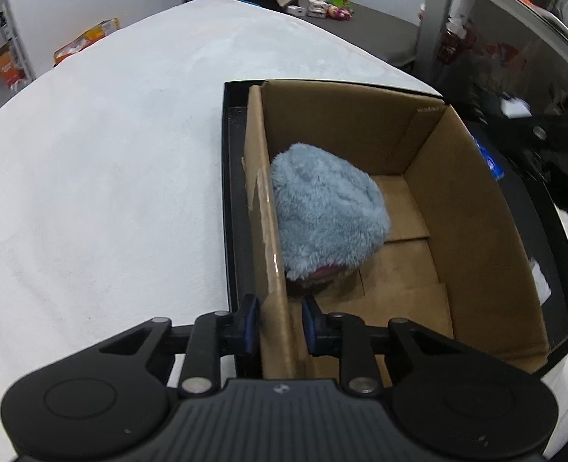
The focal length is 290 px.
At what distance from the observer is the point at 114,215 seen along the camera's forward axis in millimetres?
220

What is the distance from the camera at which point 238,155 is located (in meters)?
0.259

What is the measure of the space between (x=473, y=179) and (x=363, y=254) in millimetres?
112

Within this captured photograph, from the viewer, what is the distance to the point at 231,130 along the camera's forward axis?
276 millimetres

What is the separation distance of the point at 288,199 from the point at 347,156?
0.100 metres

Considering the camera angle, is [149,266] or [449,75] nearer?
[149,266]

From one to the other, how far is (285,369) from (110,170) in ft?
0.831

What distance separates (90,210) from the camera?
0.720 ft

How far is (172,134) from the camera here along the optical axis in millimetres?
271

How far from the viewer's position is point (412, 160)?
24.0 cm

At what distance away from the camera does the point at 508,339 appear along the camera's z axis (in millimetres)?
137

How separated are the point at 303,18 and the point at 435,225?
0.606 metres

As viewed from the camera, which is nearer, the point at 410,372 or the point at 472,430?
the point at 472,430

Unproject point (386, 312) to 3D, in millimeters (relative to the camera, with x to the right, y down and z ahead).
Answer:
(77, 61, 199)

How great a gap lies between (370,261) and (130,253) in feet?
0.627

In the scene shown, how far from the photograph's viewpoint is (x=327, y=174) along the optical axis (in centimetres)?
15.6

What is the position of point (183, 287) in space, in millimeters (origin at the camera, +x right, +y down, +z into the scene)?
(-74, 41, 198)

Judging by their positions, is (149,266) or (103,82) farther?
(103,82)

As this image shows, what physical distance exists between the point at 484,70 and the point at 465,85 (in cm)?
18.7

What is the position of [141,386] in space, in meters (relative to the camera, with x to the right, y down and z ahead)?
(-0.033, 0.037, 0.054)

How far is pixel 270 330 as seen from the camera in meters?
0.117

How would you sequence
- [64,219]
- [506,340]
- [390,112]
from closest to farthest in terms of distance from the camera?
1. [506,340]
2. [390,112]
3. [64,219]

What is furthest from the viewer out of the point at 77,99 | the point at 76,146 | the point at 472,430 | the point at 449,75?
the point at 449,75
